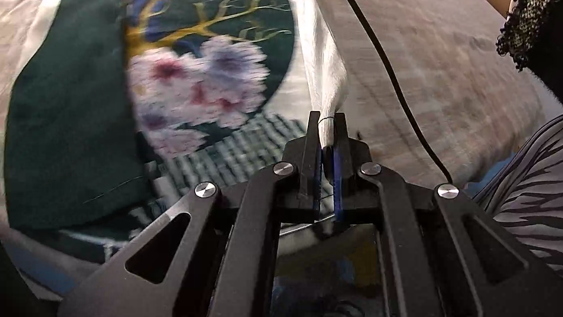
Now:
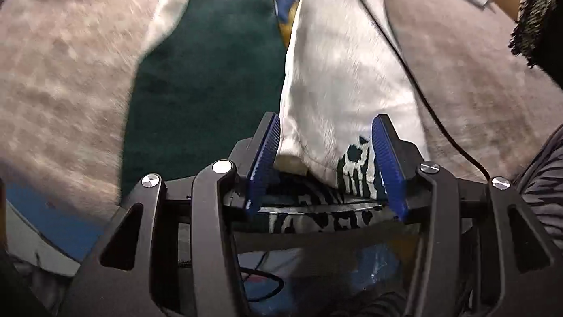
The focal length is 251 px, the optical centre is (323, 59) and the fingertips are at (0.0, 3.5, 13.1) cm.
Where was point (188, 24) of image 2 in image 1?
[50, 43]
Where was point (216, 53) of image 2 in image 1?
[67, 70]
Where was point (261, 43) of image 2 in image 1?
[103, 53]
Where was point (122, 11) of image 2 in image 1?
[10, 41]
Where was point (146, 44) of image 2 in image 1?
[17, 71]
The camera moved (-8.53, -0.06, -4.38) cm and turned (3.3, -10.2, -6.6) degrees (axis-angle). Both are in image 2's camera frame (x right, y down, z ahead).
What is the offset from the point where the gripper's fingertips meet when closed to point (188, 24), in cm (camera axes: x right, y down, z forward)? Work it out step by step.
Same point in image 1: (50, 43)
Lens distortion: too large to triangulate
Depth by eye ≈ 19.6 cm
Right of the camera ≈ -11.8 cm
Down from the camera ≈ -3.0 cm
From the fingertips = (right, down, depth) - fingertips = (-11.8, -3.0, 19.6) - (0.0, 3.5, 13.1) = (-11.8, -6.5, 6.5) cm
If I closed now, would that point be between the fingertips? no
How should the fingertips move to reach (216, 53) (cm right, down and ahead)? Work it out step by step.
Same point in image 1: (67, 70)
Lens distortion: too large to triangulate
Depth by eye ≈ 18.7 cm
Right of the camera ≈ -8.6 cm
Down from the camera ≈ -0.4 cm
From the fingertips = (right, down, depth) - fingertips = (-8.6, -0.4, 18.7) - (0.0, 3.5, 13.1) = (-8.6, -3.9, 5.6) cm
If I closed now, would that point be between the fingertips? no
